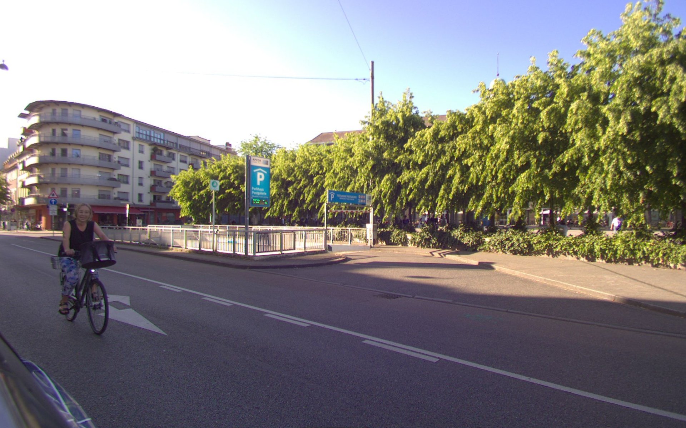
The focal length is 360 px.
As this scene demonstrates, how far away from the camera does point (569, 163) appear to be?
1237 centimetres

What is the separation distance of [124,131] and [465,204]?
61.2 metres

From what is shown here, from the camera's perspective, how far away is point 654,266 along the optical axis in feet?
35.9

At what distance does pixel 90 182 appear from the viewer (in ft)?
172

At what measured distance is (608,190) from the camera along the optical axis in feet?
36.7

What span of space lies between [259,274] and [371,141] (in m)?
11.3

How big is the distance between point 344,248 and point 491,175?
910cm

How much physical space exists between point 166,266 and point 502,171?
14.6 metres

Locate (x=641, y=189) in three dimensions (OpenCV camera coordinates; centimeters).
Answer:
(913, -67, 1071)

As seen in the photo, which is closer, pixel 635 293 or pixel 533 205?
pixel 635 293

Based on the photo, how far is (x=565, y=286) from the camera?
8.45 meters

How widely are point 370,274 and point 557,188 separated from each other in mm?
7497

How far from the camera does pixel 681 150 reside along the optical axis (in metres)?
9.93

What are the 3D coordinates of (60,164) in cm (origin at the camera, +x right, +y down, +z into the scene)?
(-3911, -661, 5032)

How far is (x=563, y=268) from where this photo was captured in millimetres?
10840

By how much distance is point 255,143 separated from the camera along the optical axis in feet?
169

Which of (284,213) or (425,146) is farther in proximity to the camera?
(284,213)

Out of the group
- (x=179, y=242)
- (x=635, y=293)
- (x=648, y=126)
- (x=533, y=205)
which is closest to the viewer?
(x=635, y=293)

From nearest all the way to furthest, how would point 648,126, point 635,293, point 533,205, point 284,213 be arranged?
1. point 635,293
2. point 648,126
3. point 533,205
4. point 284,213

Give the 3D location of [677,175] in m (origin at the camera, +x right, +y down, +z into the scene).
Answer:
(9.53, -1.01, 10.01)

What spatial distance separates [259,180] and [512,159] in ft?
32.8

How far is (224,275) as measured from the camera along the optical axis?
10567 mm
